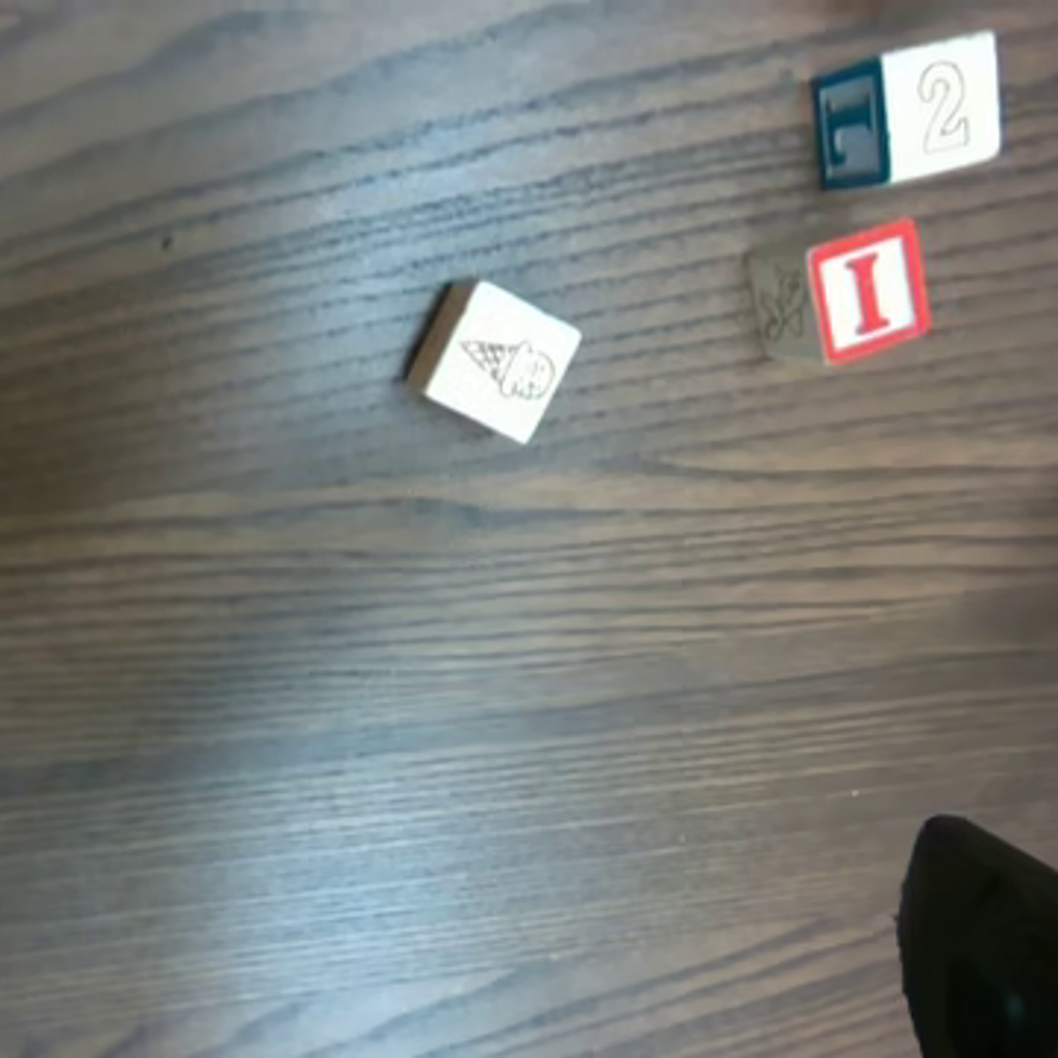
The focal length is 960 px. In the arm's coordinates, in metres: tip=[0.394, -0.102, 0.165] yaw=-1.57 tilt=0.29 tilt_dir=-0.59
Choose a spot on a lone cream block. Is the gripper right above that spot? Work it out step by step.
Lone cream block: pixel (492, 362)
Spot straight below the gripper: (301, 517)
Gap right in the picture ≈ 0.044 m
Gap up in the picture ≈ 0.044 m
Picture right, in the arm's axes = (cos(yaw), sin(yaw)) = (cos(-1.57), sin(-1.57)) = (0.001, -1.000)
Picture up, in the arm's axes = (-sin(yaw), cos(yaw)) = (1.000, 0.001)
Move = gap right × picture right + gap up × picture up = 0.044 × (0.001, -1.000) + 0.044 × (1.000, 0.001) = (0.044, -0.044) m
Target = tip + move = (0.394, -0.102) + (0.044, -0.044) = (0.438, -0.146) m
Distance to move = √(0.044² + (-0.044)²) = 0.062 m
Lined up (within 0.02 m)? 0.062 ≥ 0.02, so no
